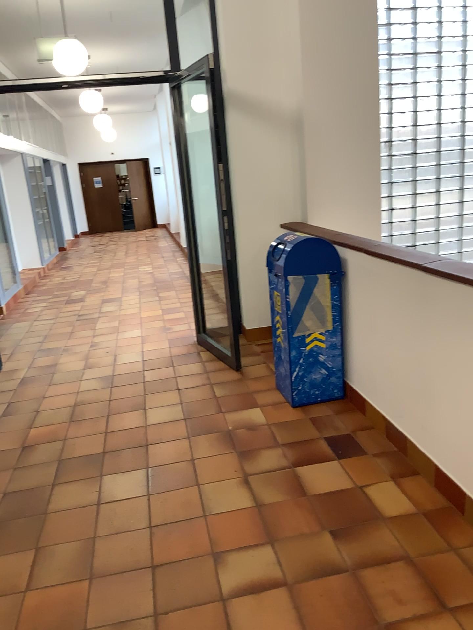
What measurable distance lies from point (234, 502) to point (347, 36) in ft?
11.7

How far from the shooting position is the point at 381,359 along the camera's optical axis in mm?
2986

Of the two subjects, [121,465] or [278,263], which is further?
[278,263]

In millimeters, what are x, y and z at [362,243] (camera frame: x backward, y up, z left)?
(-3057, 376, -739)

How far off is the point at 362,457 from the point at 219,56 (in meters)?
3.14

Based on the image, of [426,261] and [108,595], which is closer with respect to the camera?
[108,595]

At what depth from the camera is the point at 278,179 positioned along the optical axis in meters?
4.50

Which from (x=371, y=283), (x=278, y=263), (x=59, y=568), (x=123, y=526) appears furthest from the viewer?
(x=278, y=263)

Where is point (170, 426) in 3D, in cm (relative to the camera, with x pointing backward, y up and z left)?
(-328, -74, 41)

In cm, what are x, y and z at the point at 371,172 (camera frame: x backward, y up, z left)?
(-441, 114, -115)

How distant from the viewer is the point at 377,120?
4.31 metres

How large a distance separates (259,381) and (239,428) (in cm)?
71

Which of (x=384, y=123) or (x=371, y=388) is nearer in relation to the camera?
(x=371, y=388)

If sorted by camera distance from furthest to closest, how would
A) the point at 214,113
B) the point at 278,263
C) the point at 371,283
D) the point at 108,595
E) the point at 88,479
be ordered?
the point at 214,113 > the point at 278,263 > the point at 371,283 > the point at 88,479 > the point at 108,595

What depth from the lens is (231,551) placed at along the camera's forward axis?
2146 mm

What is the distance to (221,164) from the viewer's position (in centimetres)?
376

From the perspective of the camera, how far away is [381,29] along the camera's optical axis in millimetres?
4148

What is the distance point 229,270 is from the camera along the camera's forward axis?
4008 mm

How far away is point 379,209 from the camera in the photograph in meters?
4.47

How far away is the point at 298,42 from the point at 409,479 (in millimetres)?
3442

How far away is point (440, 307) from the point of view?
232 centimetres

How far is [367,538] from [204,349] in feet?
8.57

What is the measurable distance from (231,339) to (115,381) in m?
1.07
